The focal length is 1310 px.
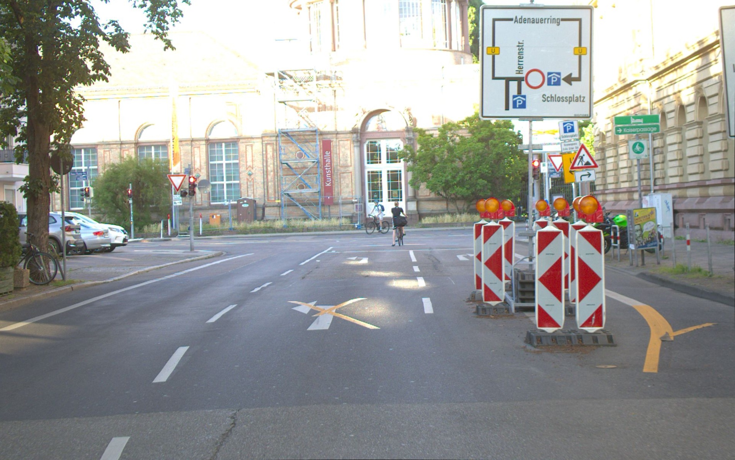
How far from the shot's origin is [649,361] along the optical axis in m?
12.5

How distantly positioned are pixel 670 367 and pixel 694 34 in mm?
32684

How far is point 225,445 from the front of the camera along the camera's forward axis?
8.32 meters

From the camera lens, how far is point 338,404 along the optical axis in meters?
9.86

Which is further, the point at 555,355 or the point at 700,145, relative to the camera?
the point at 700,145

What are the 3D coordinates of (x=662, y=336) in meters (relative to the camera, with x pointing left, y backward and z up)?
(-3.29, -14.52, -1.22)

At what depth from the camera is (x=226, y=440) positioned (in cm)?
848

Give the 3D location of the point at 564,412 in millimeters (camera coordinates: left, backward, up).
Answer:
(-1431, -9393, -1328)

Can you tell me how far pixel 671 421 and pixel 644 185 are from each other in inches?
1663

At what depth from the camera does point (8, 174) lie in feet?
167

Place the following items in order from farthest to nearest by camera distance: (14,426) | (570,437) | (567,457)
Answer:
(14,426)
(570,437)
(567,457)

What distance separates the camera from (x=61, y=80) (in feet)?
94.2

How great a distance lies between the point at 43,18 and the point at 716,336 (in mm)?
17054

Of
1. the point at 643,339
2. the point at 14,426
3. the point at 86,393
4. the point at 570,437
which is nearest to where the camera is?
the point at 570,437

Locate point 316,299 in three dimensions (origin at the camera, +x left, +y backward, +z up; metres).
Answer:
(0.78, -21.04, -1.18)

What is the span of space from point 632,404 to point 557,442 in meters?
1.76

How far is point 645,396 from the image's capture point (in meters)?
10.3

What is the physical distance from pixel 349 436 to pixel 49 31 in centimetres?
1921

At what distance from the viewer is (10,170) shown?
50938mm

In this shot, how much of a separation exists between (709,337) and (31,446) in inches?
329

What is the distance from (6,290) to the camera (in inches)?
972

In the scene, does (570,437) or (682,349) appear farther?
(682,349)

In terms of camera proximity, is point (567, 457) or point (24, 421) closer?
point (567, 457)
